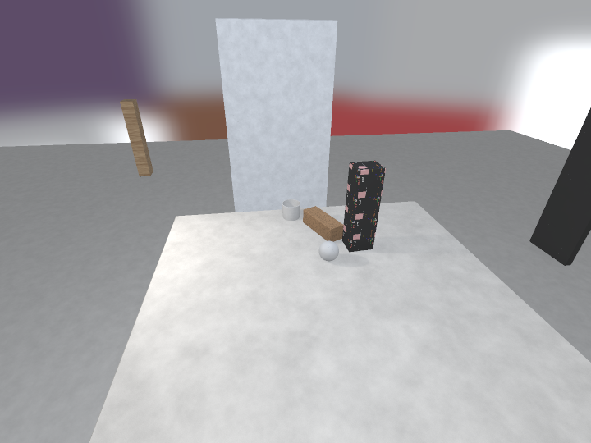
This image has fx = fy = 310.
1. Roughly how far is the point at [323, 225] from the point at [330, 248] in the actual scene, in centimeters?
about 11.2 centimeters
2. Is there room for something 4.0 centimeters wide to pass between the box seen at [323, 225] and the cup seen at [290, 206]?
no
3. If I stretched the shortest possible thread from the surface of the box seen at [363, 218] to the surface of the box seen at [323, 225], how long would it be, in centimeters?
about 0.8 centimeters
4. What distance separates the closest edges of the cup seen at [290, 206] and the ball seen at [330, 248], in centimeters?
about 18.5 centimeters
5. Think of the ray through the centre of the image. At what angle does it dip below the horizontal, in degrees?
about 30 deg
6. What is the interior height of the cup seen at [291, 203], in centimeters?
about 4.4 centimeters
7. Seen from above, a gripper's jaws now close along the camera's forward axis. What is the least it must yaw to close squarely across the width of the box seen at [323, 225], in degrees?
about 58 deg
